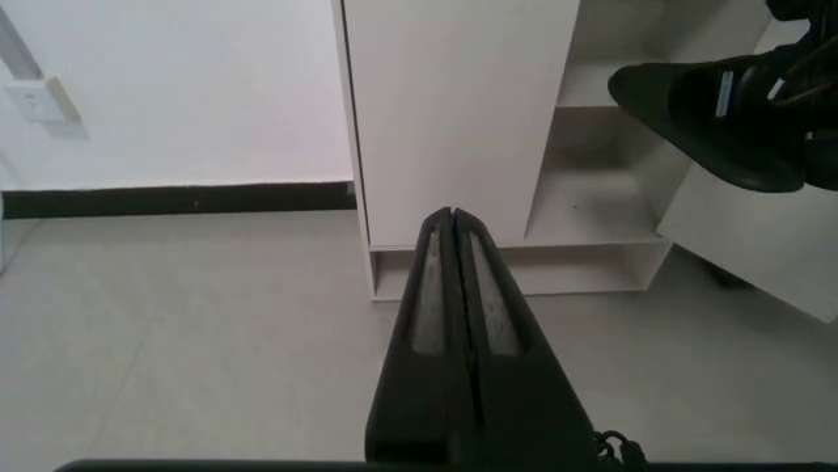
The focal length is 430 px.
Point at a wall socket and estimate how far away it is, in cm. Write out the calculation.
Pixel: (39, 96)
Opposite edges: (41, 79), (41, 121)
Size in pixels = 121 − 79 = 42 px
Actual size ≈ 5.8 cm
Depth = focal length × actual size / size in pixels = 430 × 5.8 / 42 = 59.4 cm
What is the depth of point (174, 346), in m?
0.550
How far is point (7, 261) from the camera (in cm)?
64.2
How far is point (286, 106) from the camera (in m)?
0.606
